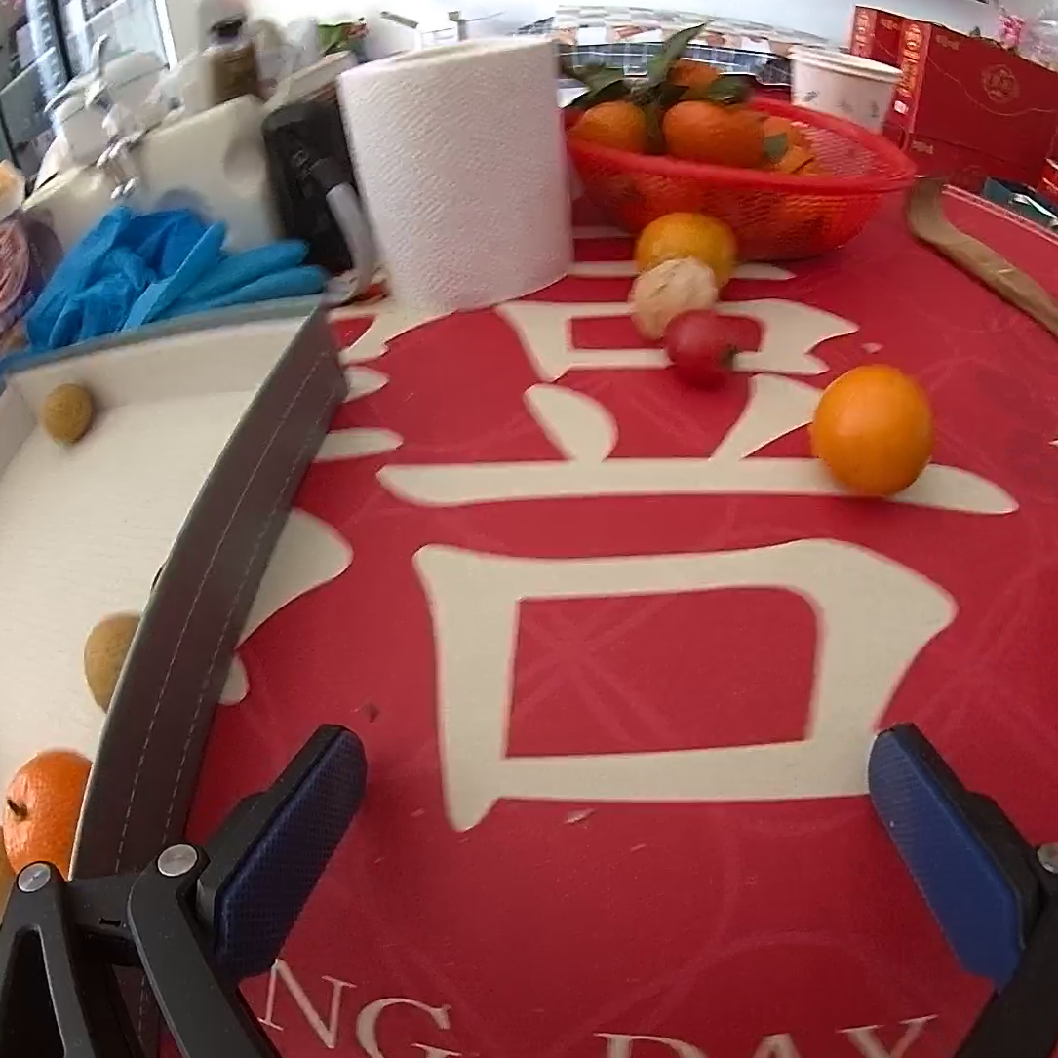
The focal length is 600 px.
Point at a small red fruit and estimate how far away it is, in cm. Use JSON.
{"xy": [697, 344], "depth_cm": 16.7}
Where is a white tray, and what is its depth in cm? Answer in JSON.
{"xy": [123, 494], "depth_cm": 15.7}
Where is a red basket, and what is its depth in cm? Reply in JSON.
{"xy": [784, 216], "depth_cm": 19.6}
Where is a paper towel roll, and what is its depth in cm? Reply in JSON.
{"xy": [453, 134], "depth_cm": 15.2}
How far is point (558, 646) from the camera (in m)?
0.13
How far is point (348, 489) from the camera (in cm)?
15.8
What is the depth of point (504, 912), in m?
0.10
